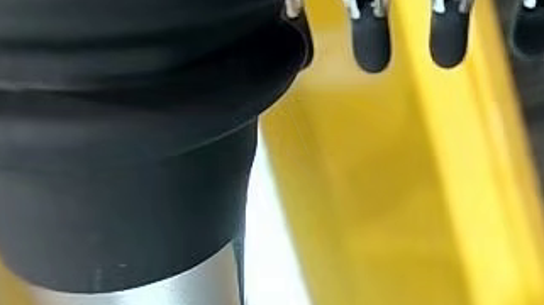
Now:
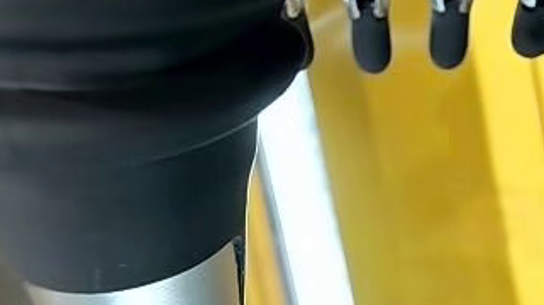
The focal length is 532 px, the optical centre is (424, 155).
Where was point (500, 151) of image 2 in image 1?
[457, 197]
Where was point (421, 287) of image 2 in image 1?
out of view
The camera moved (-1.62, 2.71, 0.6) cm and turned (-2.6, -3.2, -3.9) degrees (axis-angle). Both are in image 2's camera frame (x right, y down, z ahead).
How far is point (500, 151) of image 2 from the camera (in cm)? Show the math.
In image 1: (457, 197)
Lens distortion: small
Corrected for the turn = (457, 197) rotated by (2.6, 3.2, 3.9) degrees = (485, 176)
Parallax in y = 176 - 151 = 25 px
Pixels from centre = 176 - 155 = 21 px
Depth = (focal length * move down - pixels from centre * move ahead) / parallax = (532 * 2.71 - 21 * 0.6) / 25 = (1441.72 - 12.6) / 25 = 1429.12 / 25 = 57.2 cm
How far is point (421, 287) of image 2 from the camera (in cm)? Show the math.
In image 1: out of view, so can't triangulate
Depth by eye: about 72.9 cm
